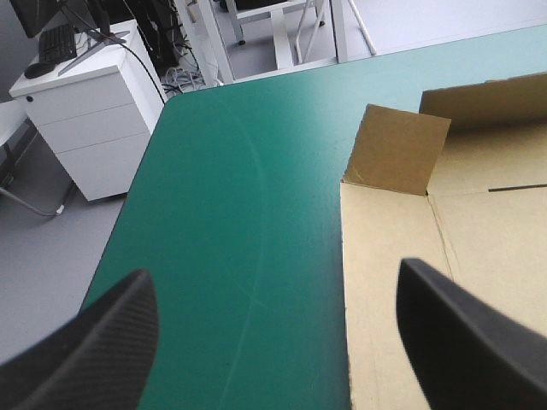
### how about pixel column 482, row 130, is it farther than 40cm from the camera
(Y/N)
Y.

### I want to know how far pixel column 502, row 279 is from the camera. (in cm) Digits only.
36.9

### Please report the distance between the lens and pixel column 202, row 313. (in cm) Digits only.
41.1

